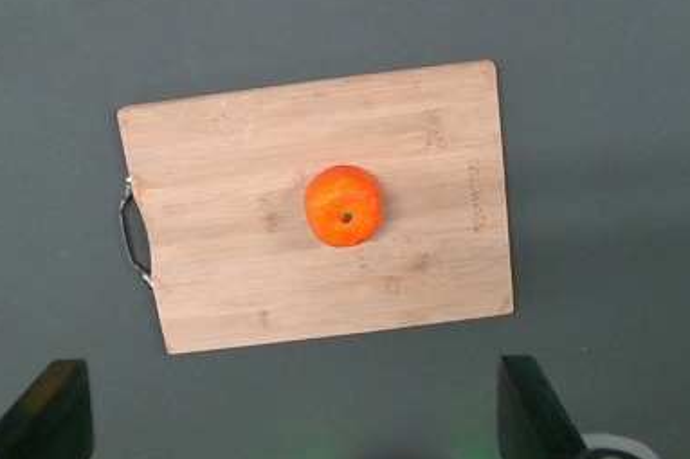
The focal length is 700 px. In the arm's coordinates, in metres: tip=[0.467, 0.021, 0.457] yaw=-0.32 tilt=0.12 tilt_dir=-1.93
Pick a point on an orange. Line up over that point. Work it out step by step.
Orange: pixel (341, 198)
Where the gripper would land: (331, 105)
Gap right in the image ≈ 0.008 m
Gap up in the image ≈ -0.068 m
Image right, in the arm's axes = (cos(yaw), sin(yaw)) = (cos(-0.32), sin(-0.32)) = (0.949, -0.315)
Image up, in the arm's axes = (-sin(yaw), cos(yaw)) = (0.315, 0.949)
Move = gap right * image right + gap up * image up = 0.008 * (0.949, -0.315) + (-0.068) * (0.315, 0.949) = (-0.014, -0.067) m
Goal = tip + move = (0.467, 0.021) + (-0.014, -0.067) = (0.453, -0.046) m
Distance to move = sqrt((-0.014)^2 + (-0.067)^2) = 0.068 m
Lined up already (within 0.02 m)? 0.068 >= 0.02, so no
